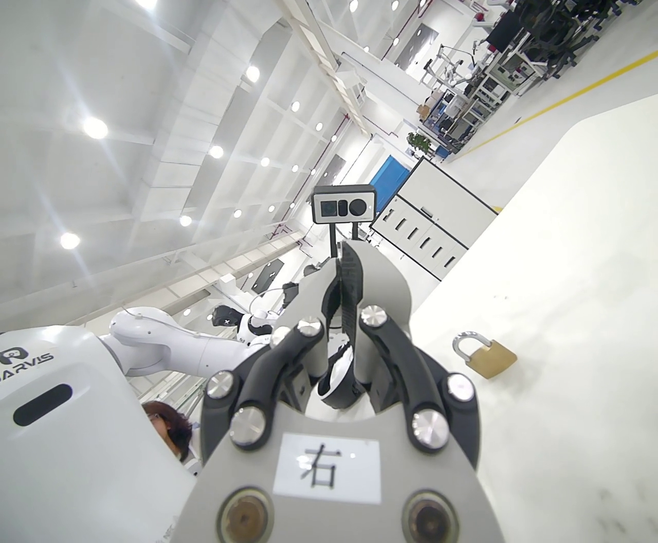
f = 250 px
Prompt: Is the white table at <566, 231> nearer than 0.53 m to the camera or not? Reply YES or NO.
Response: YES

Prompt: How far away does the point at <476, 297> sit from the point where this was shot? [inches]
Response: The camera is 15.9 in from the point at <476, 297>.

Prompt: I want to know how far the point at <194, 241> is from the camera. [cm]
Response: Close to 489.3 cm.

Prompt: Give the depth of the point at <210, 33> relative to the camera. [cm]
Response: Looks like 272.1 cm.

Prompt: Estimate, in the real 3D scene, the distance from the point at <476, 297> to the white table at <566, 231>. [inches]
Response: It's about 6.0 in.

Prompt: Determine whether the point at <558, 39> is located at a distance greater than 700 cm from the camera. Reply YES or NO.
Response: NO

